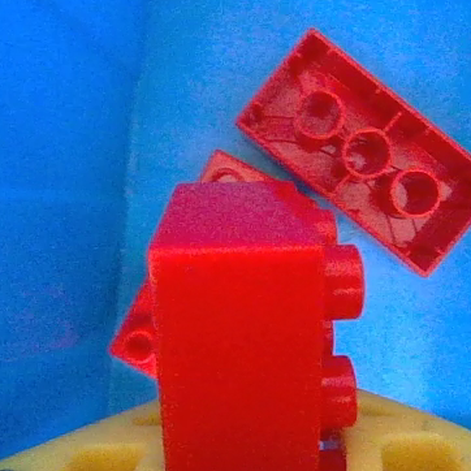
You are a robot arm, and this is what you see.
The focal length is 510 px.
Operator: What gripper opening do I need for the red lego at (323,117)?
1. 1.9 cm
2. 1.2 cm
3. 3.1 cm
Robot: 3
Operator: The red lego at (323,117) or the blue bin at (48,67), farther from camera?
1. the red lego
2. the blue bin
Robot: 1
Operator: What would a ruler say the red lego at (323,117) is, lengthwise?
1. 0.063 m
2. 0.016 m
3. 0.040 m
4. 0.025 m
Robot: 1
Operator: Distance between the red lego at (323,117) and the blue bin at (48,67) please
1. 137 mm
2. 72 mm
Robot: 2
